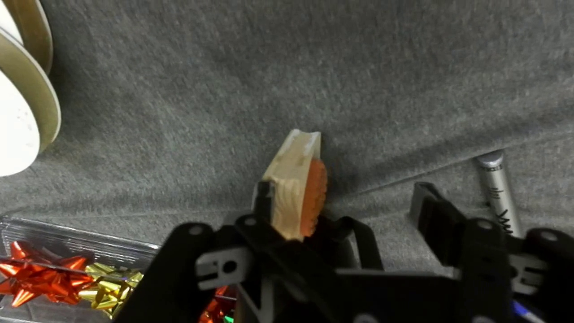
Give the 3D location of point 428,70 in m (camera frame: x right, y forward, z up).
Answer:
(0.075, 0.174, 0.049)

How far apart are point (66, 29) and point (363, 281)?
182 millimetres

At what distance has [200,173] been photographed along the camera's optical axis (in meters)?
0.221

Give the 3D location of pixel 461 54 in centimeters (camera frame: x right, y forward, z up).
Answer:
(8.9, 16.8, 5.5)

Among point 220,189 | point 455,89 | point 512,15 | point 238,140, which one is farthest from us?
point 220,189

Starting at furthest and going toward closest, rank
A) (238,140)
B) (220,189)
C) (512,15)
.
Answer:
(220,189), (238,140), (512,15)

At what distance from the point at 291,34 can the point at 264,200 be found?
0.085m

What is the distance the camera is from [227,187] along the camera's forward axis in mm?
228

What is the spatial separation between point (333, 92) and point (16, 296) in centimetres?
28.7

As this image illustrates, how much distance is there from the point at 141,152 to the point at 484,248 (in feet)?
0.632

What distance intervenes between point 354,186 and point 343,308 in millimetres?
157

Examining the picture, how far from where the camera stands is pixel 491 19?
0.518 ft

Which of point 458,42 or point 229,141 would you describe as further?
point 229,141

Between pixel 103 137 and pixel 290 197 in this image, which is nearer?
pixel 290 197

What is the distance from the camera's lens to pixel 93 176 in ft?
0.742

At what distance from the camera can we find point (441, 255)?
0.444 feet

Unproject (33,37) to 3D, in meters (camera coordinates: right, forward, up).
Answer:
(-0.123, 0.160, 0.061)

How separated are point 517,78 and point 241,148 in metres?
0.159

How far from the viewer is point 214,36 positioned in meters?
0.166

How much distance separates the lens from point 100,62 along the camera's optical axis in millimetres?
176

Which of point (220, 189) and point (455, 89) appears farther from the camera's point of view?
point (220, 189)

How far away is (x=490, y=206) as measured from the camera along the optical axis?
224 millimetres

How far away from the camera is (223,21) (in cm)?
16.2
